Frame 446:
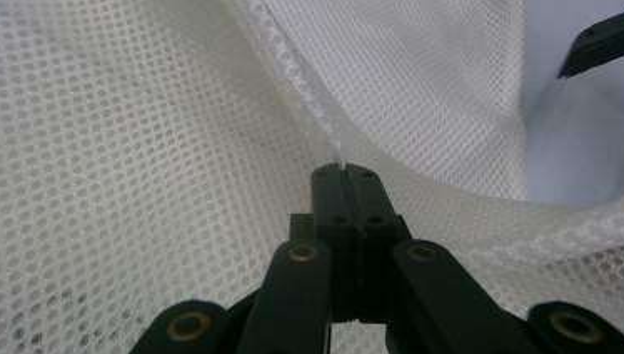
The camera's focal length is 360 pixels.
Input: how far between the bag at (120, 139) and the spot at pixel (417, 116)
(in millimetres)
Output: 154 mm.
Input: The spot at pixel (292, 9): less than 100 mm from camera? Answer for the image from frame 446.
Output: No.
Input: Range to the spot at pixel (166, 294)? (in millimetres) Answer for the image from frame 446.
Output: 124 mm.
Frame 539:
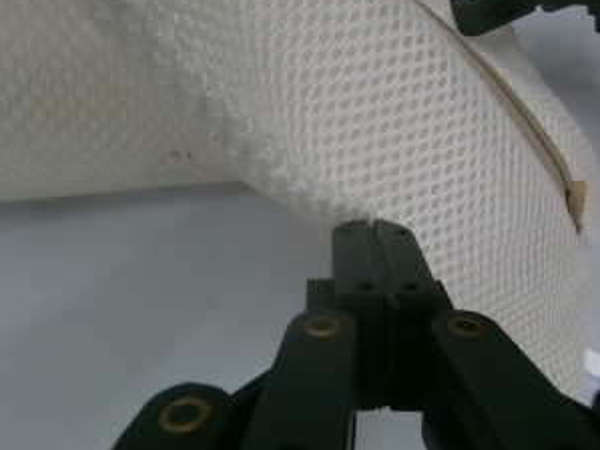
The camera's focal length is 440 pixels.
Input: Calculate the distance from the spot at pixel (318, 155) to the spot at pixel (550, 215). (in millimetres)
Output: 103 mm.
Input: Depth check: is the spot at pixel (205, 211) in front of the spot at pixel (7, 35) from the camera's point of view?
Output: No.
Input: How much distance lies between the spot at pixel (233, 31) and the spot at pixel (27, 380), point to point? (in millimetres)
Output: 118 mm.
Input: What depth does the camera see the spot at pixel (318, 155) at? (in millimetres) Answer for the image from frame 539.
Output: 123 mm.
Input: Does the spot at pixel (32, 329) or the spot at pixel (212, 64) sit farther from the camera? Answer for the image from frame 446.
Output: The spot at pixel (212, 64).
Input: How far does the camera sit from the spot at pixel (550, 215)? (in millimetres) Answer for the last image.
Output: 164 mm.
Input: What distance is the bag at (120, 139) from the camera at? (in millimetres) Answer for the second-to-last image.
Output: 144 mm.
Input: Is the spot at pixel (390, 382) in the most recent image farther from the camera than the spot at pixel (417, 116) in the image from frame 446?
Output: No.
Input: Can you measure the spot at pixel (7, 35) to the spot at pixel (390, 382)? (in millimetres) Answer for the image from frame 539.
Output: 140 mm.
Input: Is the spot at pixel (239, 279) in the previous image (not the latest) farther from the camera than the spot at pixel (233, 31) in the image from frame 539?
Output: Yes.
